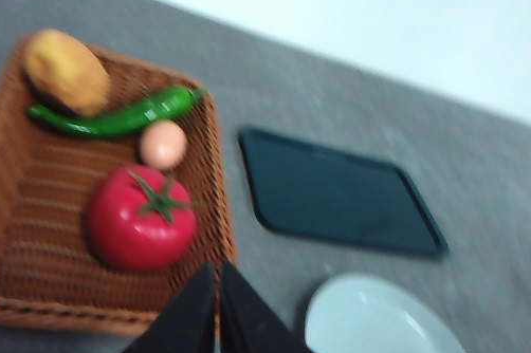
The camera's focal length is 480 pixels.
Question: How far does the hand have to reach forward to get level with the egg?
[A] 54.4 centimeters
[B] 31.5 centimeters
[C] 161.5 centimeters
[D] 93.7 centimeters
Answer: B

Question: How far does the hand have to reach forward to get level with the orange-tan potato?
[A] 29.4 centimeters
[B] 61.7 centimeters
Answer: A

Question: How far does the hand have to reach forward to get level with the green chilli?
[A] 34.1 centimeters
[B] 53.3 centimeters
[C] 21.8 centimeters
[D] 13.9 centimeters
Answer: A

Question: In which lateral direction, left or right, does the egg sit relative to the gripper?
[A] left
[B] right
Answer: A

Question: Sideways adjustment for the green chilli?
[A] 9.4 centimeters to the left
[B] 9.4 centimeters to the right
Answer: A

